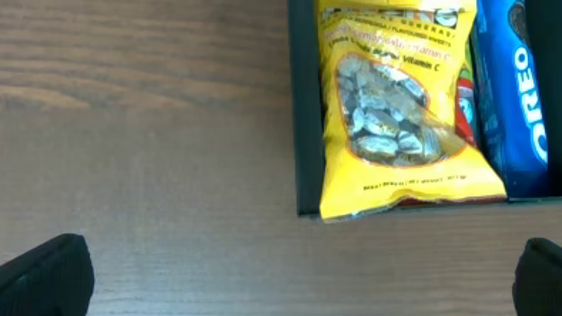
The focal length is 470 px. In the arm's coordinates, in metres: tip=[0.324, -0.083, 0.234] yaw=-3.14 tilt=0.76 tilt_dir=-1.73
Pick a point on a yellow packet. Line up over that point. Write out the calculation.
Yellow packet: pixel (397, 23)
Spot straight below the gripper: (245, 242)
Offset right in the image ≈ 0.086 m
Offset up in the image ≈ 0.135 m
Image right, in the arm's axes = (cos(yaw), sin(yaw)) = (cos(-3.14), sin(-3.14)) = (-1.000, -0.002)
Image up, in the arm's axes = (-sin(yaw), cos(yaw)) = (0.002, -1.000)
Move = offset right × image right + offset up × image up = 0.086 × (-1.000, -0.002) + 0.135 × (0.002, -1.000) = (-0.086, -0.135) m
Target = tip + move = (0.324, -0.083) + (-0.086, -0.135) = (0.238, -0.218) m
Length of the move = √((-0.086)² + (-0.135)²) = 0.160 m
Already lined up (within 0.02 m)? 0.160 ≥ 0.02, so no
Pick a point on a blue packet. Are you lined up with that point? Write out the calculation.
Blue packet: pixel (514, 133)
Spot straight below the gripper: (245, 242)
Offset right in the image ≈ 0.186 m
Offset up in the image ≈ 0.077 m
Image right, in the arm's axes = (cos(yaw), sin(yaw)) = (cos(-3.14), sin(-3.14)) = (-1.000, -0.002)
Image up, in the arm's axes = (-sin(yaw), cos(yaw)) = (0.002, -1.000)
Move = offset right × image right + offset up × image up = 0.186 × (-1.000, -0.002) + 0.077 × (0.002, -1.000) = (-0.186, -0.077) m
Target = tip + move = (0.324, -0.083) + (-0.186, -0.077) = (0.138, -0.160) m
Length of the move = √((-0.186)² + (-0.077)²) = 0.201 m
Lined up (within 0.02 m)? 0.201 ≥ 0.02, so no
